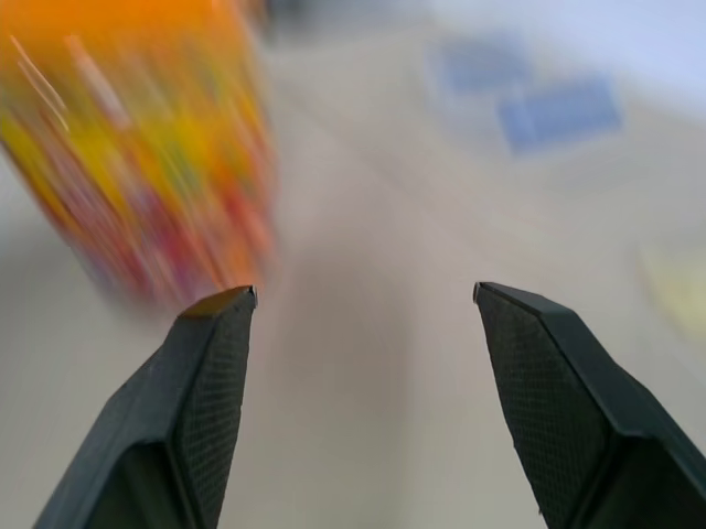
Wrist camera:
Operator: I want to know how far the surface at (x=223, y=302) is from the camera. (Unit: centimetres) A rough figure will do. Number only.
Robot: 8
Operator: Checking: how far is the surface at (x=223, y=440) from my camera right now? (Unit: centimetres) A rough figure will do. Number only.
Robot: 7
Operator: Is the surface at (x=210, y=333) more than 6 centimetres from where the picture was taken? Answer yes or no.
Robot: Yes.
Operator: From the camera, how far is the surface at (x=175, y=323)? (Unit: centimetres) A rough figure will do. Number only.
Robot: 7
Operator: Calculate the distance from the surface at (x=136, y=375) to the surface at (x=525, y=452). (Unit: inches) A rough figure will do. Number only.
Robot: 3
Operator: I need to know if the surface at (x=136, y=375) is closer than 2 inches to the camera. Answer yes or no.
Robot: No.
